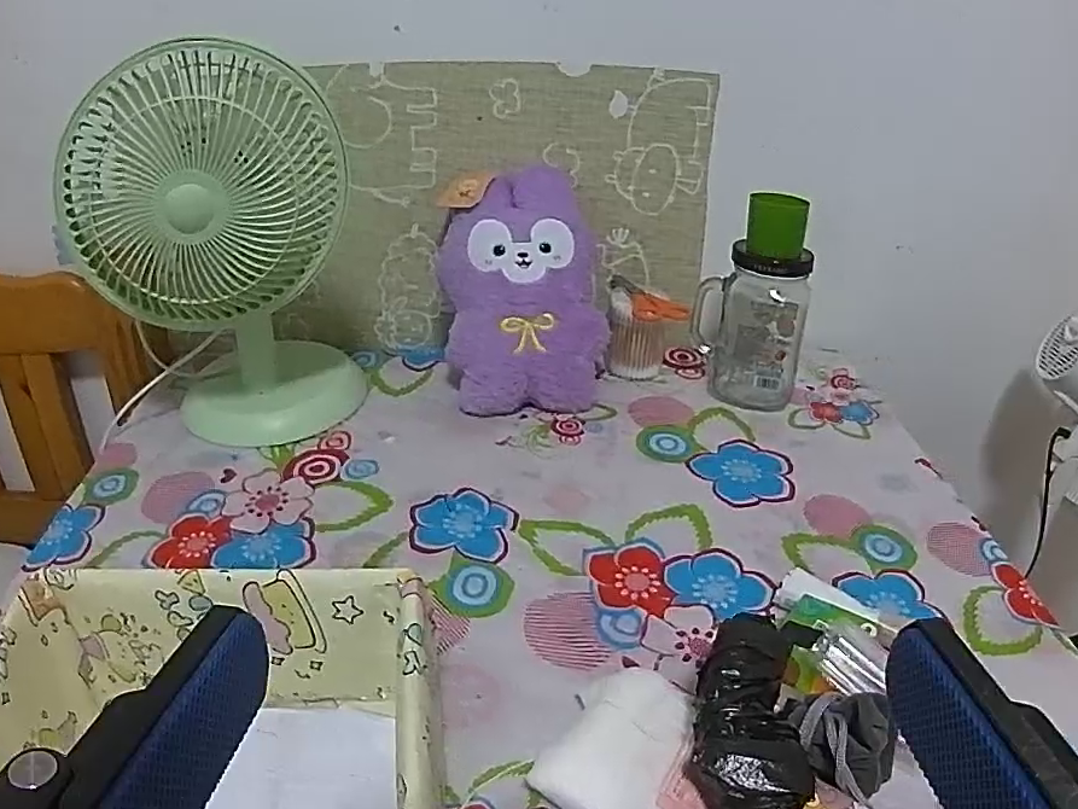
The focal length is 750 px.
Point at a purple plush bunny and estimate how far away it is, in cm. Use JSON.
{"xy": [516, 261], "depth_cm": 61.8}
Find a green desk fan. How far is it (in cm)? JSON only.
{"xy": [200, 163], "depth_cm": 42.3}
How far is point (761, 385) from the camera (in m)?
0.643
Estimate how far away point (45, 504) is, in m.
0.745
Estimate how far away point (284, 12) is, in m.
0.577
